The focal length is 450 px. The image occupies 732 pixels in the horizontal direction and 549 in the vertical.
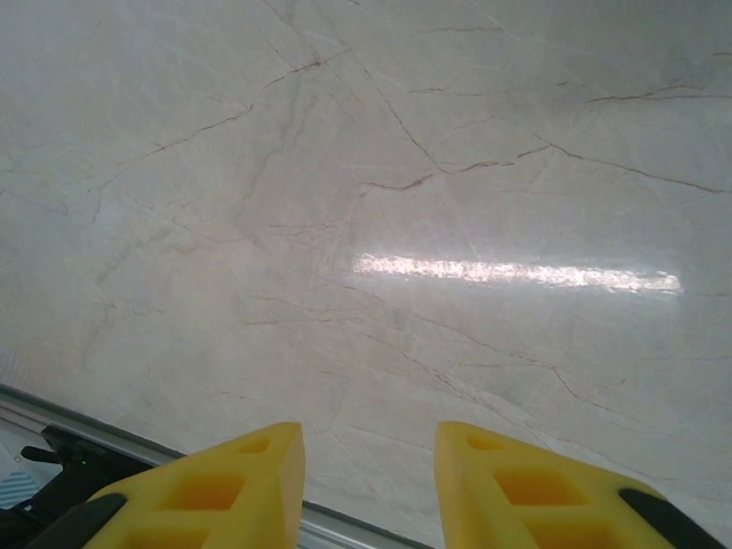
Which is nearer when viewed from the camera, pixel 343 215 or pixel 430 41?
pixel 430 41

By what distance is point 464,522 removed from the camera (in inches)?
2.68

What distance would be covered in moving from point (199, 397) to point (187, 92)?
0.213 metres

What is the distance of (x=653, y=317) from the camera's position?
0.146m

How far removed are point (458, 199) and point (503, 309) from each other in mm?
46

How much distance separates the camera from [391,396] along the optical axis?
224mm

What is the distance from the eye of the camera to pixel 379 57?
0.475 feet

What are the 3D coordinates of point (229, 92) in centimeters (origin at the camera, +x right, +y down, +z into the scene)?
(-5.2, -7.3, 17.7)

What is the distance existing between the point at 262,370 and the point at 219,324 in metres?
0.037

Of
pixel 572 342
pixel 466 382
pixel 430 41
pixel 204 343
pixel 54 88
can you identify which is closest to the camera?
pixel 430 41

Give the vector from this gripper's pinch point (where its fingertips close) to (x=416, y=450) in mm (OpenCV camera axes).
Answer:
(28, 57, 144)

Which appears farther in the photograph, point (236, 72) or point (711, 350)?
point (236, 72)

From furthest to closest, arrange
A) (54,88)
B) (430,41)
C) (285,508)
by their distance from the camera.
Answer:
(54,88) > (430,41) > (285,508)

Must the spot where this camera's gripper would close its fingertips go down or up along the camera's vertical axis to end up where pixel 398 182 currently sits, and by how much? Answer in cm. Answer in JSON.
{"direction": "up", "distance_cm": 6.9}

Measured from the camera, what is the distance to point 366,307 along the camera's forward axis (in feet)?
0.661

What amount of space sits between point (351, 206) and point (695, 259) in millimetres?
115

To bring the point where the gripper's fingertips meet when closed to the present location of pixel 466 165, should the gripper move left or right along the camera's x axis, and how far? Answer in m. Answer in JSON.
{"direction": "right", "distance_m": 0.034}

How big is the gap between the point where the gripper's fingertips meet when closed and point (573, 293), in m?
0.100

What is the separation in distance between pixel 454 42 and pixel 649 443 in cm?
16.2

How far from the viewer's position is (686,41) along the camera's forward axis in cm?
11.0

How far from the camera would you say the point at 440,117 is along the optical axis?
0.477 feet

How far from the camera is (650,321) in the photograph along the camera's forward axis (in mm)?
148

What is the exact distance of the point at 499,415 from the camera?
0.198 m

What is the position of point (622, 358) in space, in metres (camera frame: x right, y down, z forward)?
(0.093, 0.029, 0.159)

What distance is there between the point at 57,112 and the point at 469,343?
0.235m

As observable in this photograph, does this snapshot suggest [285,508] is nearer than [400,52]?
Yes

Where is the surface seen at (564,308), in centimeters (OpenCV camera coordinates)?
(7.2, 1.1, 15.9)
